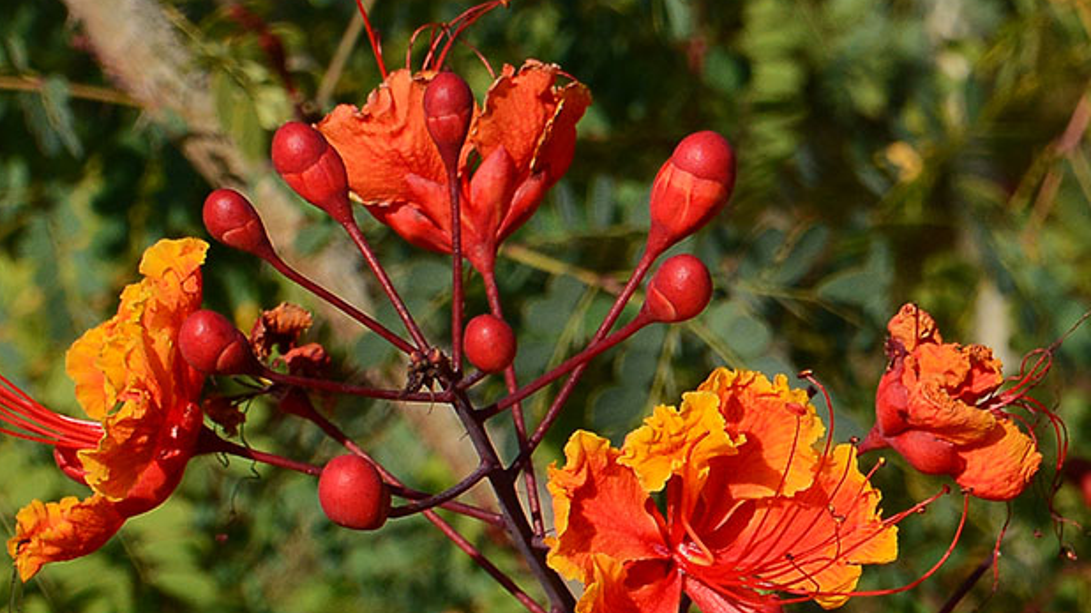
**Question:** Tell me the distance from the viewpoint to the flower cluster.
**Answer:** 29.0 cm.

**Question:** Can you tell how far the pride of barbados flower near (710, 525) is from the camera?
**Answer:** 30.5 cm.

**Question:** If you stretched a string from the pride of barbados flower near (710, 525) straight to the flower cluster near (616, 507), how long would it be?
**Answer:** 2.1 cm.

